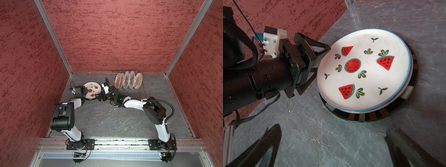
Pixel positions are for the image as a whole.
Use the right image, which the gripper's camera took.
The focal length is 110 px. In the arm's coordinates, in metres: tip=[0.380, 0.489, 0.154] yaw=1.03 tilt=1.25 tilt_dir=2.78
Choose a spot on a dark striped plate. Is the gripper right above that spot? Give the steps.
Dark striped plate: pixel (372, 117)
Where the gripper would land: (369, 153)
Error right in the image ≈ 0.020 m
Error up in the image ≈ 0.043 m
Image right, in the arm's axes = (cos(yaw), sin(yaw)) = (cos(1.03), sin(1.03)) = (0.515, 0.857)
Image up, in the arm's axes = (-sin(yaw), cos(yaw)) = (-0.857, 0.515)
Move = error right · image right + error up · image up = 0.020 · (0.515, 0.857) + 0.043 · (-0.857, 0.515) = (-0.027, 0.039) m
Goal = tip + move = (0.380, 0.489) + (-0.027, 0.039) = (0.353, 0.528) m
Distance to move = √((-0.027)² + 0.039²) = 0.047 m
Lined up (within 0.02 m)? 0.047 ≥ 0.02, so no
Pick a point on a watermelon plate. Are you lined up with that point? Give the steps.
Watermelon plate: pixel (363, 68)
Where the gripper would land: (369, 153)
Error right in the image ≈ 0.026 m (measured in the arm's xy plane; from this camera angle, the point appears left of the landing spot)
Error up in the image ≈ 0.141 m
Image right, in the arm's axes = (cos(yaw), sin(yaw)) = (cos(1.03), sin(1.03)) = (0.515, 0.857)
Image up, in the arm's axes = (-sin(yaw), cos(yaw)) = (-0.857, 0.515)
Move = error right · image right + error up · image up = 0.026 · (0.515, 0.857) + 0.141 · (-0.857, 0.515) = (-0.107, 0.095) m
Goal = tip + move = (0.380, 0.489) + (-0.107, 0.095) = (0.273, 0.584) m
Distance to move = √((-0.107)² + 0.095²) = 0.143 m
Lined up (within 0.02 m)? 0.143 ≥ 0.02, so no
